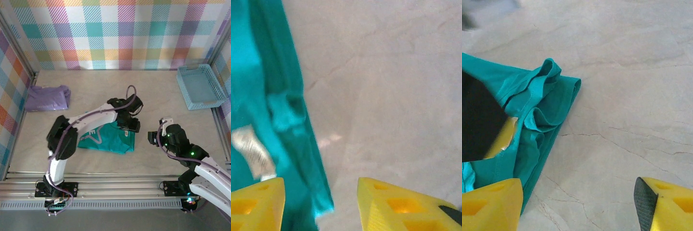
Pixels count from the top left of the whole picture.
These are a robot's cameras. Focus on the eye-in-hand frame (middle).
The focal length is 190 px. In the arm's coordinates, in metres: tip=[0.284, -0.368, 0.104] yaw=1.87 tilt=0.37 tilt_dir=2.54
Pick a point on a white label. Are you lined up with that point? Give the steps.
White label: pixel (252, 152)
Where the gripper would land: (298, 145)
Offset right in the picture ≈ -0.034 m
Offset up in the picture ≈ 0.002 m
Picture right, in the arm's axes = (cos(yaw), sin(yaw)) = (cos(1.87), sin(1.87)) = (-0.295, 0.956)
Picture up, in the arm's axes = (-sin(yaw), cos(yaw)) = (-0.956, -0.295)
Move = offset right * picture right + offset up * picture up = -0.034 * (-0.295, 0.956) + 0.002 * (-0.956, -0.295) = (0.008, -0.033) m
Target = tip + move = (0.284, -0.368) + (0.008, -0.033) = (0.292, -0.401) m
Length of the move = sqrt(0.008^2 + (-0.033)^2) = 0.034 m
Lined up (within 0.02 m)? 0.034 >= 0.02, so no
